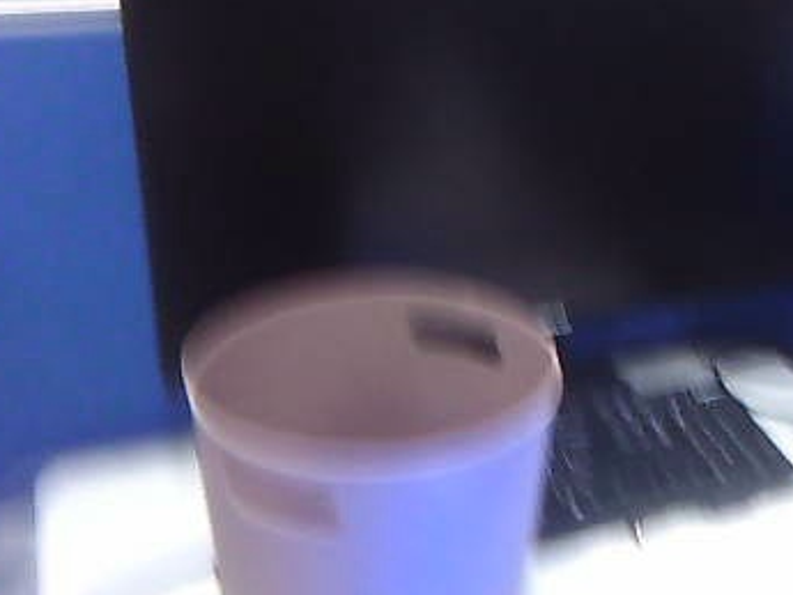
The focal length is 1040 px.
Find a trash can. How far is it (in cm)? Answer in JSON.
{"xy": [371, 483], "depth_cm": 48.6}
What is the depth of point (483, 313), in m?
0.651
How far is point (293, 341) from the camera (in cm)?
65.2
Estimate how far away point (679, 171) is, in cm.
87.1
